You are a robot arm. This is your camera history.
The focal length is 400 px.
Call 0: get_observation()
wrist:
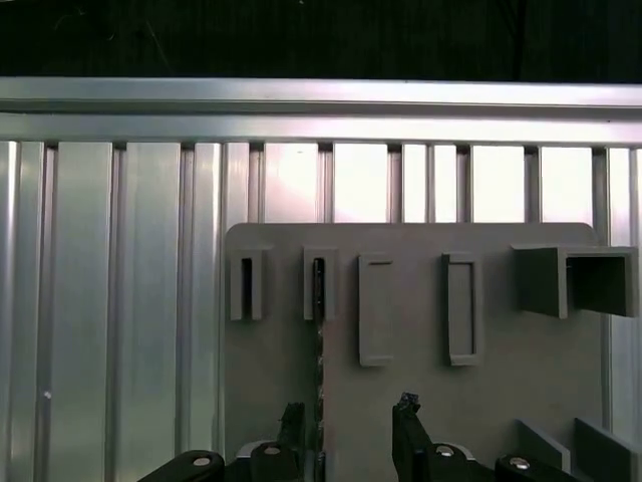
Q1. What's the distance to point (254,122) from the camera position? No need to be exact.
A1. 23 cm

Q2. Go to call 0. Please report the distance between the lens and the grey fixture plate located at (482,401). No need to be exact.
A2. 22 cm

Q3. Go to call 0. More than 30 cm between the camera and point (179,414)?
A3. no

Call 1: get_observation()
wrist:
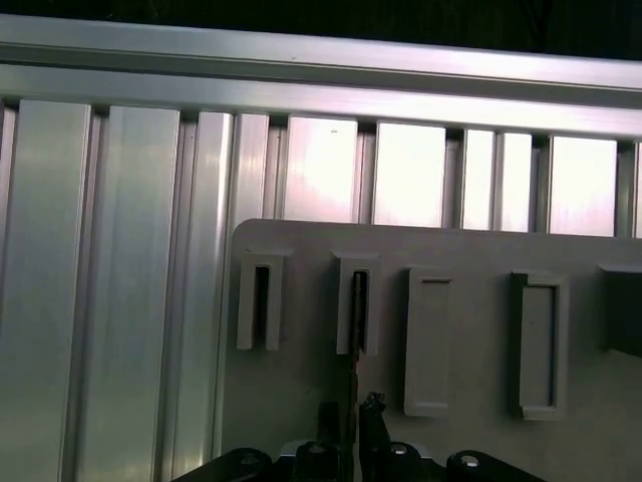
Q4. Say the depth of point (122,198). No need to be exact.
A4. 17 cm

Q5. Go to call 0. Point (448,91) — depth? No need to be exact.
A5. 23 cm

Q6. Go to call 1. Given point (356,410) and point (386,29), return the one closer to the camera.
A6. point (356,410)

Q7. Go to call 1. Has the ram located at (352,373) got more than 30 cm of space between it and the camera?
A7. no

